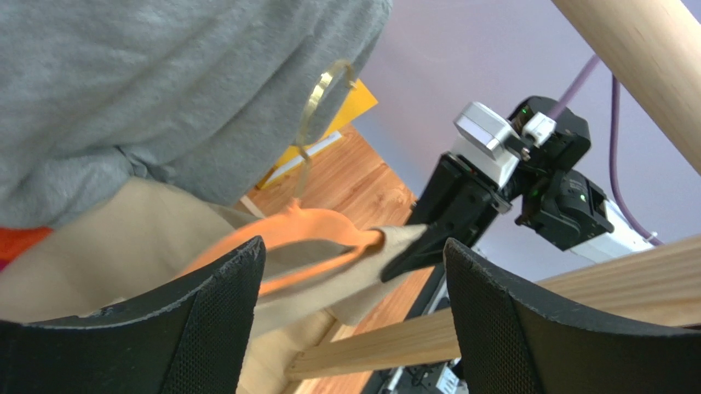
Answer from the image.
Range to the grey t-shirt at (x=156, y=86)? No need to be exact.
304mm
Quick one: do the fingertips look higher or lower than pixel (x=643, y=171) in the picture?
lower
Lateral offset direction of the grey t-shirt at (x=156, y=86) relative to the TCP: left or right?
left
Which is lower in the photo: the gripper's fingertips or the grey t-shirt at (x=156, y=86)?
the gripper's fingertips
